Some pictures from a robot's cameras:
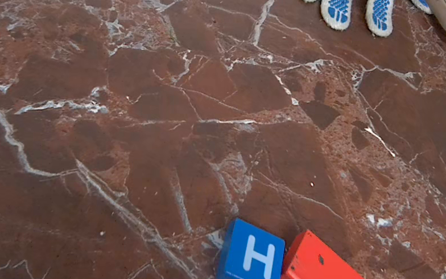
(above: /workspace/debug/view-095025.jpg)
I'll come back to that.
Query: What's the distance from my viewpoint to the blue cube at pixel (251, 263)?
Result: About 21.5 centimetres
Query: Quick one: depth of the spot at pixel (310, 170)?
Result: About 27.6 centimetres
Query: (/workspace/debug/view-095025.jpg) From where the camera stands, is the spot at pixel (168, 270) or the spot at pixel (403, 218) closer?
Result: The spot at pixel (168, 270)
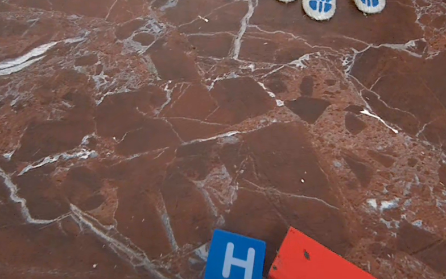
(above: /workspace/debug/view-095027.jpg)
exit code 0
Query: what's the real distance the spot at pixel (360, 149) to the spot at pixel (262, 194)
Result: About 7.7 centimetres
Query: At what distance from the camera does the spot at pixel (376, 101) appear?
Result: About 30.3 centimetres
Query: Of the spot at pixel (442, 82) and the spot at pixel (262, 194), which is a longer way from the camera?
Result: The spot at pixel (442, 82)
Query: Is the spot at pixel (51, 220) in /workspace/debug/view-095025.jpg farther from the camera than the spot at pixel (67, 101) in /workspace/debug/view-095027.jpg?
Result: No
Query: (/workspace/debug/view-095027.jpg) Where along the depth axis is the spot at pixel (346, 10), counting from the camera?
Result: About 36.0 centimetres
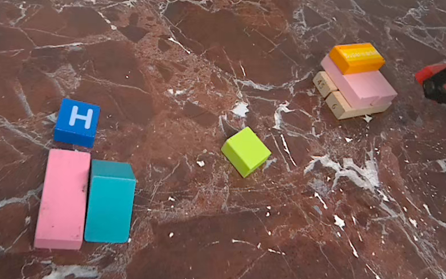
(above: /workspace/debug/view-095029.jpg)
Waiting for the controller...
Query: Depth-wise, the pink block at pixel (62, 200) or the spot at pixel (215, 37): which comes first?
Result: The pink block at pixel (62, 200)
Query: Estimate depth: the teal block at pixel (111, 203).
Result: About 25.8 centimetres
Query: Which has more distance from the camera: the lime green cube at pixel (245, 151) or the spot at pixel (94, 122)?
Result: The lime green cube at pixel (245, 151)
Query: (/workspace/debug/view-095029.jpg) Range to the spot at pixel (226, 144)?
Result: About 33.2 centimetres
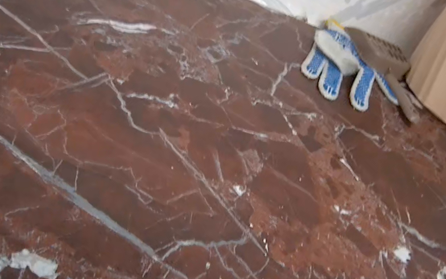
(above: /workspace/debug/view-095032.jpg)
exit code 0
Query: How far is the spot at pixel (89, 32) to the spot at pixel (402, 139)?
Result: About 42.0 centimetres
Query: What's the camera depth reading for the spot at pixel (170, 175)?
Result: About 34.6 centimetres
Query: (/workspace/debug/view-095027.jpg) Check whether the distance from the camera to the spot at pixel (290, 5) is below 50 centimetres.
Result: Yes
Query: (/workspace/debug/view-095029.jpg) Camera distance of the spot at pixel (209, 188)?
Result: About 31.8 centimetres
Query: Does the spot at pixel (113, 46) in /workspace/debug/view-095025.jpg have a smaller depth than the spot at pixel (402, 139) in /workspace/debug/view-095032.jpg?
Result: Yes
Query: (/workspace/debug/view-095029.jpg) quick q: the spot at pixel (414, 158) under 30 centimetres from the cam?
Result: No
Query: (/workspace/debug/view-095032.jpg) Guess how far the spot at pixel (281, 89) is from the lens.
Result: About 49.9 centimetres
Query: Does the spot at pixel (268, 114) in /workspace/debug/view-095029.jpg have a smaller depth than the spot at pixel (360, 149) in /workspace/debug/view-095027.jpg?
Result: No
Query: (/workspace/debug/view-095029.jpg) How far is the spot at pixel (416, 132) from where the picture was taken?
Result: About 46.9 centimetres
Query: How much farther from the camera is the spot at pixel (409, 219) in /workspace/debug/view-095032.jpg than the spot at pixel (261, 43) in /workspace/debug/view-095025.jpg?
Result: 13.1 centimetres
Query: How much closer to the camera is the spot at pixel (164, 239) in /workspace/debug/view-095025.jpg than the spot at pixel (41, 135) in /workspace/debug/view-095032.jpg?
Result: 9.1 centimetres
